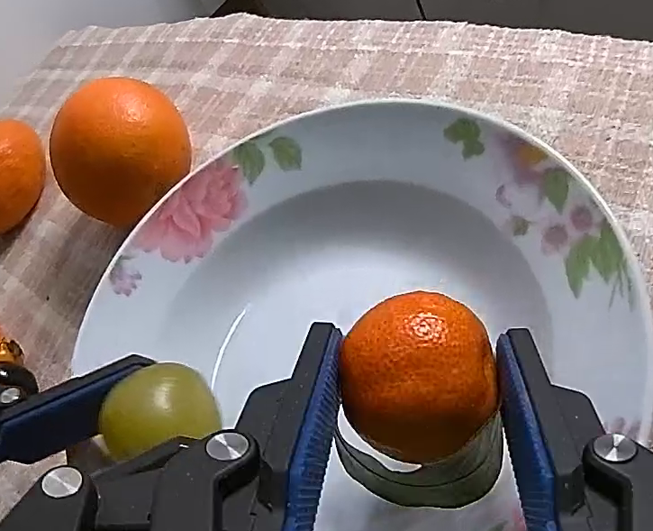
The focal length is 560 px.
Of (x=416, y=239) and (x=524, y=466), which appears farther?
(x=416, y=239)

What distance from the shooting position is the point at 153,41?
13.96 inches

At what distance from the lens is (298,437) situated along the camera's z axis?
8.7 centimetres

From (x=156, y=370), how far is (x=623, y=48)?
0.710 ft

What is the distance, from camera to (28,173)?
0.297m

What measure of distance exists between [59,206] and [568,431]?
299 millimetres

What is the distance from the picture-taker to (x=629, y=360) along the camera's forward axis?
113 millimetres

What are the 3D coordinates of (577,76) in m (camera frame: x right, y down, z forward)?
(0.100, -0.076, 0.198)

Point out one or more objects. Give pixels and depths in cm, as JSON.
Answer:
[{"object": "green leaf", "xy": [422, 488], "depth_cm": 11.6}, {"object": "green round fruit", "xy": [157, 408], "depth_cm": 13.6}]

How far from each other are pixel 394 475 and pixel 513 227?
7.9 centimetres

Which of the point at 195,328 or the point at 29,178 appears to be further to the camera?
the point at 29,178

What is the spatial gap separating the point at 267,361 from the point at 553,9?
492 mm

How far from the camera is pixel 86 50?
0.403 meters

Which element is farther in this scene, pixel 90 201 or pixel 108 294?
pixel 90 201

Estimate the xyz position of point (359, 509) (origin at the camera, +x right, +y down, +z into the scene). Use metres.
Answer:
(0.007, 0.069, 0.146)

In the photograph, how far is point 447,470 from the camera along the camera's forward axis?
11.1 cm

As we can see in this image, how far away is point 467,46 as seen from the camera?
23.5 cm

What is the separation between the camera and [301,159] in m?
0.196
